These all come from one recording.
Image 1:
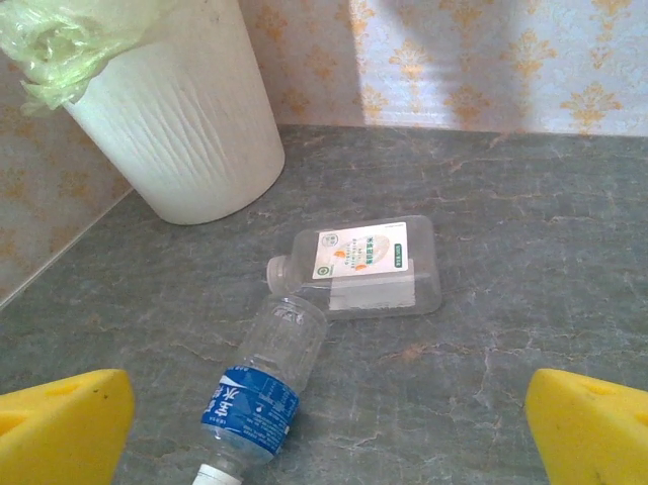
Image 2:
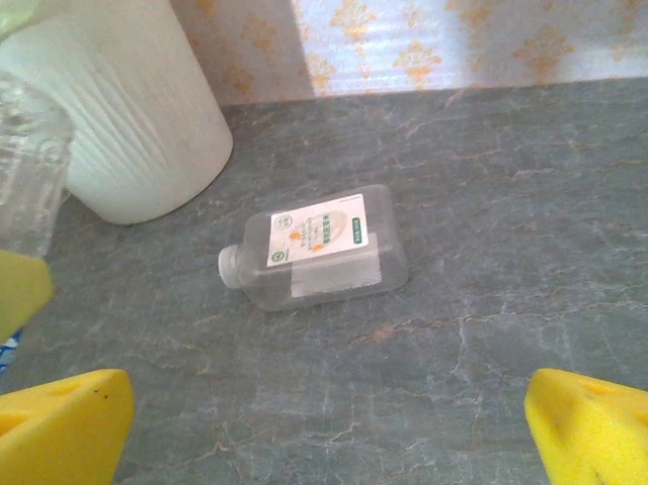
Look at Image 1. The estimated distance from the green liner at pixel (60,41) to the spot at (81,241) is 33.7 centimeters.
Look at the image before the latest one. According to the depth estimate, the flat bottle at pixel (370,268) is 35.1 centimeters from the camera.
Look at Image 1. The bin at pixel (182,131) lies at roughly 44.8 centimeters from the camera.
